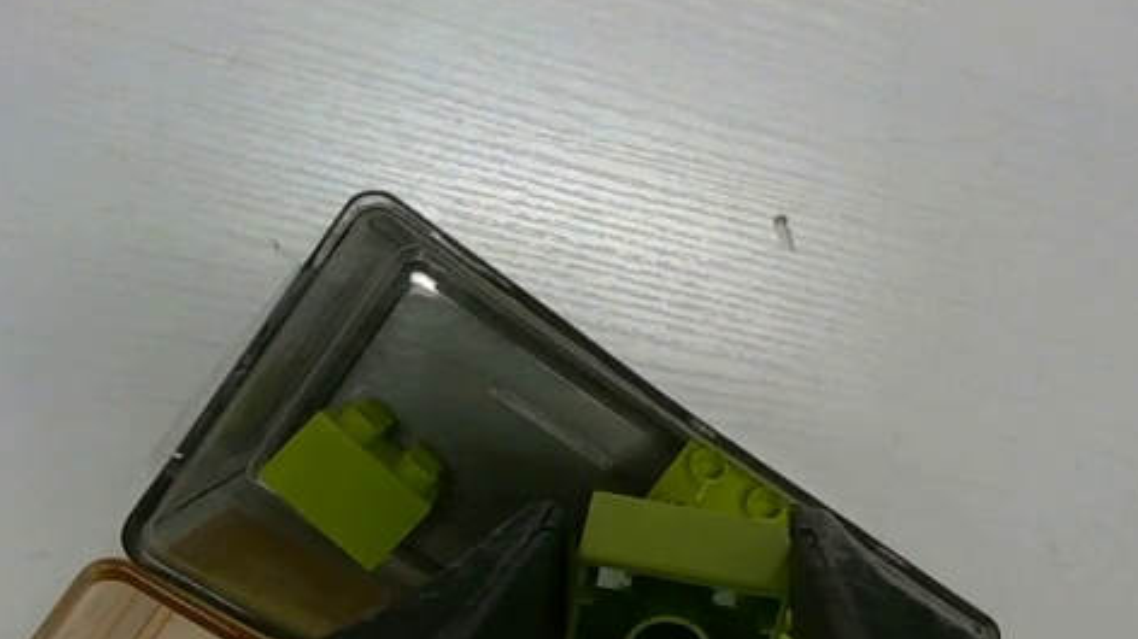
- width of the lime green lego seen at x=367, y=490 in scene: 32 mm.
